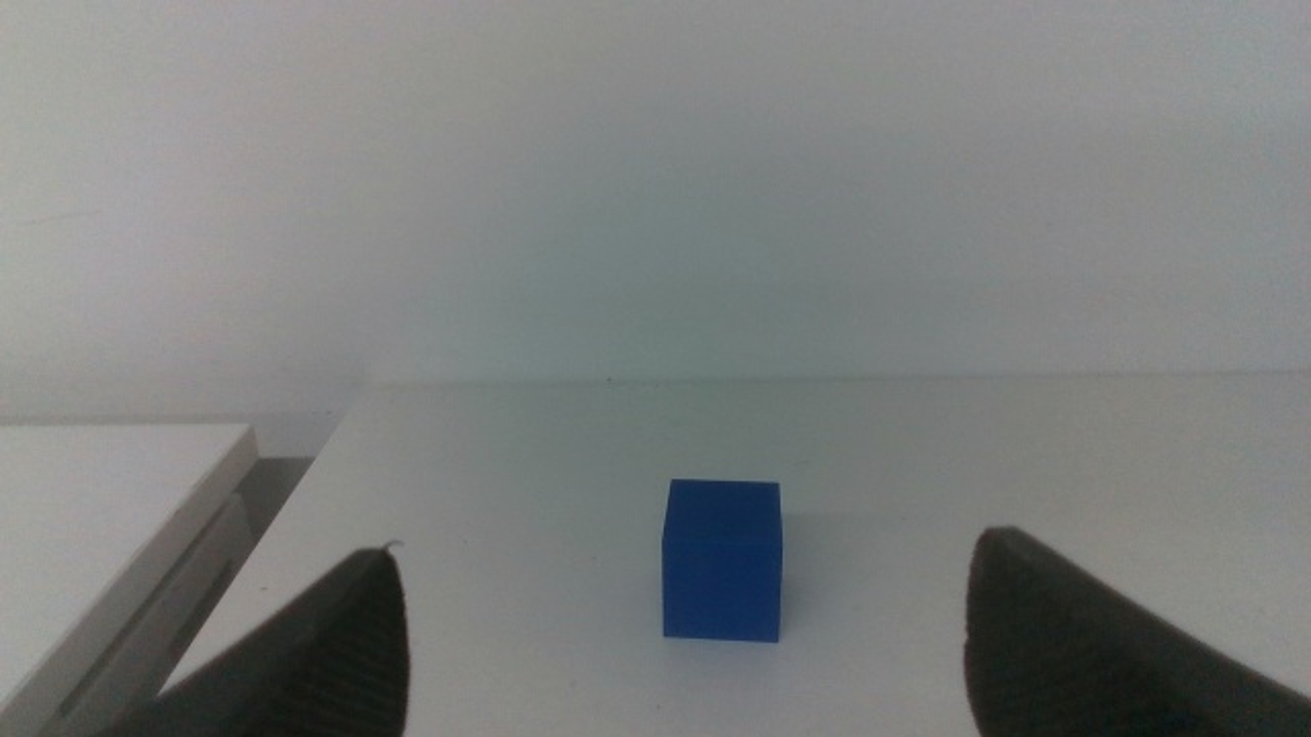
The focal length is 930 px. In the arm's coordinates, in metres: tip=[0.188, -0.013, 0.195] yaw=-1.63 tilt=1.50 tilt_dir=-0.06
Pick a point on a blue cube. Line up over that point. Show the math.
Blue cube: at (722, 561)
Going straight down, the gripper lands: below the image
Error right in the image ≈ 0.027 m
Error up in the image ≈ 0.219 m
Image right, in the arm's axes = (cos(yaw), sin(yaw)) = (cos(-1.63), sin(-1.63)) = (-0.059, -0.998)
Image up, in the arm's axes = (-sin(yaw), cos(yaw)) = (0.998, -0.059)
Move = error right × image right + error up × image up = 0.027 × (-0.059, -0.998) + 0.219 × (0.998, -0.059) = (0.217, -0.040) m
New position = tip + move = (0.188, -0.013) + (0.217, -0.040) = (0.405, -0.053) m
Distance to move = √(0.217² + (-0.040)²) = 0.221 m
Lined up to begin with (within 0.02 m)? 0.221 ≥ 0.02, so no
